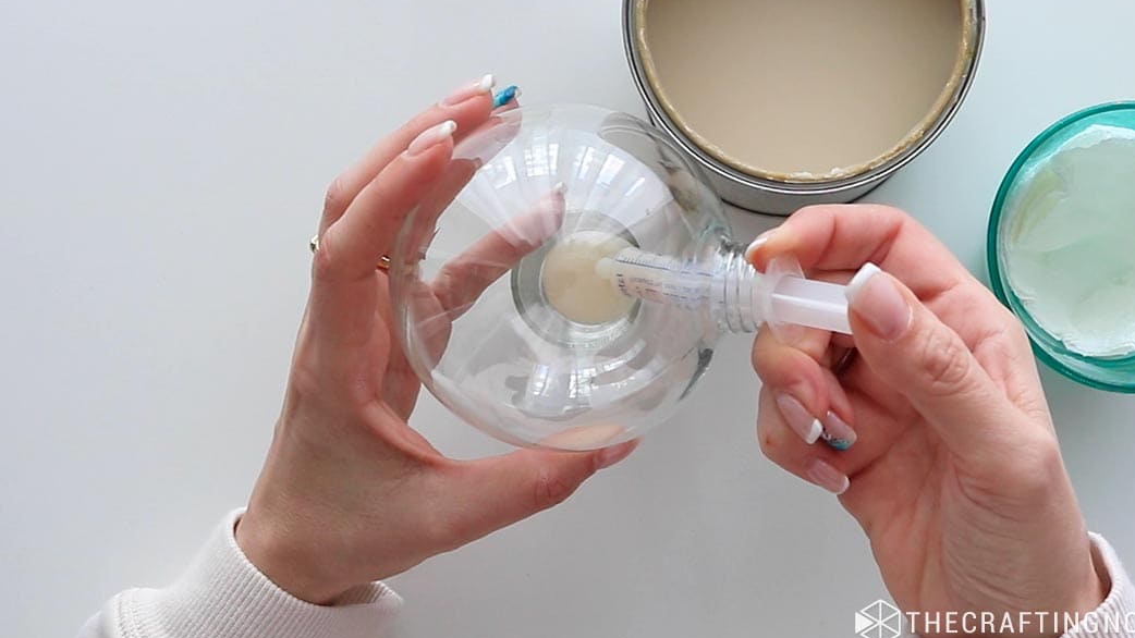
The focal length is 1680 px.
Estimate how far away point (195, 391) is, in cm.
55.7
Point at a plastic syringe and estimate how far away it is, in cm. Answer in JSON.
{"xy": [731, 289], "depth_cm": 44.1}
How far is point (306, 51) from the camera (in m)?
0.558
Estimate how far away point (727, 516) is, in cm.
54.1
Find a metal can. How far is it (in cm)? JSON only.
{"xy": [706, 149], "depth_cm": 47.4}
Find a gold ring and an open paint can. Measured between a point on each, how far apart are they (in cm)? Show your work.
Gold ring: pixel (379, 262), depth ≈ 47.1 cm
Open paint can: pixel (803, 22), depth ≈ 51.5 cm
Offset in the image plane ≈ 14.2 cm
Depth offset = 51.5 - 47.1 = 4.4 cm
Total distance = √(offset in the image plane² + depth offset²) = √(14.2² + 4.4²) = 14.9 cm
